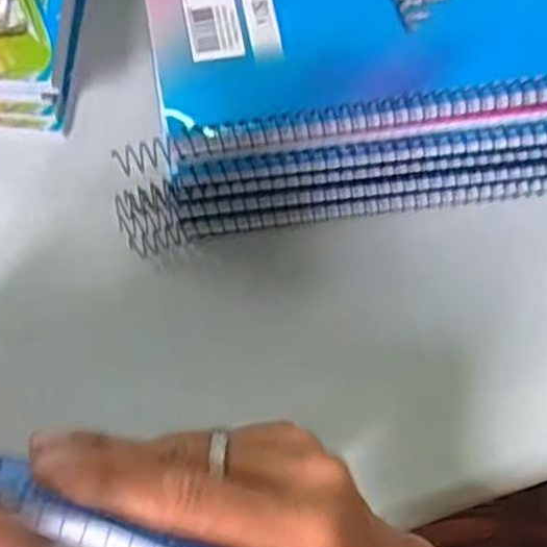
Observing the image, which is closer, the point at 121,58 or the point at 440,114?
the point at 440,114

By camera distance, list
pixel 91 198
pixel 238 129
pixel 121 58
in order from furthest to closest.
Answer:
pixel 121 58
pixel 91 198
pixel 238 129

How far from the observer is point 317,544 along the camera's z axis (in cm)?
20.7

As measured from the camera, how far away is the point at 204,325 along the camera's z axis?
0.386 m

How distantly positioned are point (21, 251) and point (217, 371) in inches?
4.46

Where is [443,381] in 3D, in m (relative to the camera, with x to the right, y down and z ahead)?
(0.079, 0.052, 0.368)

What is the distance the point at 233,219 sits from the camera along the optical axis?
0.382 m

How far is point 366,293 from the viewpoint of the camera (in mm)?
385

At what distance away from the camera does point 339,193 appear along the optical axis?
1.257ft

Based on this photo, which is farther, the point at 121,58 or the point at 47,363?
the point at 121,58

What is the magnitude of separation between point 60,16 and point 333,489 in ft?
0.886

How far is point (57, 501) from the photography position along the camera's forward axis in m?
0.199

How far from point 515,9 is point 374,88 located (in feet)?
0.263

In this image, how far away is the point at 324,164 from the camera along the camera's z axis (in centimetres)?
36.7

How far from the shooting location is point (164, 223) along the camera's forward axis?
388 mm

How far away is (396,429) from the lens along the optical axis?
1.197 feet

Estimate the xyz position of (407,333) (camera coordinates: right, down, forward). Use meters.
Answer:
(0.064, 0.030, 0.377)

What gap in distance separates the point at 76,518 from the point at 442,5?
0.968 ft

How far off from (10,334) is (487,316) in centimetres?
22.8

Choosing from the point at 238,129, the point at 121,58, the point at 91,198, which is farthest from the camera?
the point at 121,58

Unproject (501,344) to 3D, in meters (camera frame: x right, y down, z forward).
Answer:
(0.107, 0.035, 0.375)

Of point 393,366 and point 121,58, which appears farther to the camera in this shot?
point 121,58

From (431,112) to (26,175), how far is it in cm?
19.9
